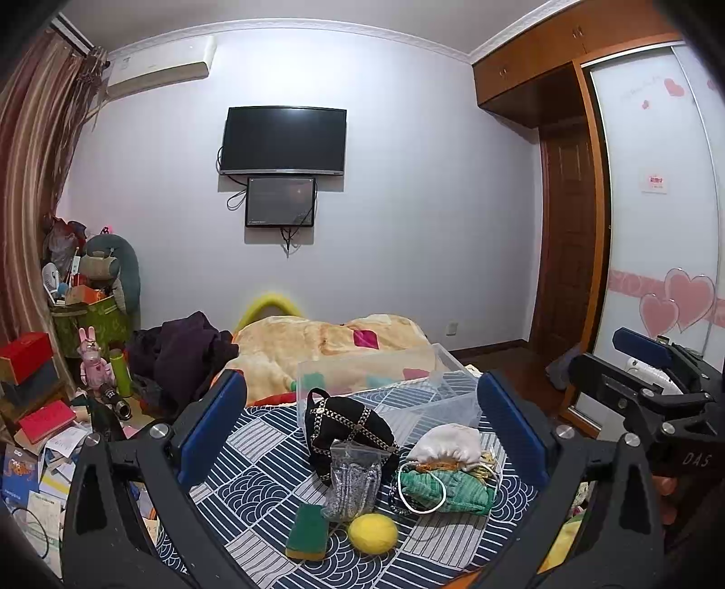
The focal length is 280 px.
Q: Tell me if the spot at pixel (278,212) is beyond 100 centimetres from the camera. Return a boolean.
A: true
Q: How far do you reckon the spot at pixel (243,263) is from the spot at pixel (278,212)?
A: Taking depth into account, the spot at pixel (243,263) and the spot at pixel (278,212) are 37 centimetres apart.
Q: Distance from camera: which is greater, the spot at pixel (444,470) or the spot at pixel (234,219)?
A: Between the spot at pixel (444,470) and the spot at pixel (234,219), the more distant from the lens is the spot at pixel (234,219).
